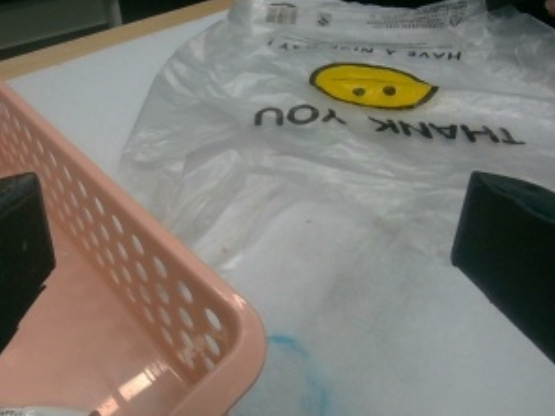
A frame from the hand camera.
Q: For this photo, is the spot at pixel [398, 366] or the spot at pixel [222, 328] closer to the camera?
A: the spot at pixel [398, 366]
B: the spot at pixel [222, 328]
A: B
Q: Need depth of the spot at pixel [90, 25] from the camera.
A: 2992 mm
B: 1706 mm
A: B
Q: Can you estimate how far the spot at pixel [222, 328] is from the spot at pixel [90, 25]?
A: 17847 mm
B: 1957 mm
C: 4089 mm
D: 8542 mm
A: B
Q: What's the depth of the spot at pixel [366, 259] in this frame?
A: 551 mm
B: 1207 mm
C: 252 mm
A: C
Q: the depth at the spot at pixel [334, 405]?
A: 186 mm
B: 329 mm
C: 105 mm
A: A
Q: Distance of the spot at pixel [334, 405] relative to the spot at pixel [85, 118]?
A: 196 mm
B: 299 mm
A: B
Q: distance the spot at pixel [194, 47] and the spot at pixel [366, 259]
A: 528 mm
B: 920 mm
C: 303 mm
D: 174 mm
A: C
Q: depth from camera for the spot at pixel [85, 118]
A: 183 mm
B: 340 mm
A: B
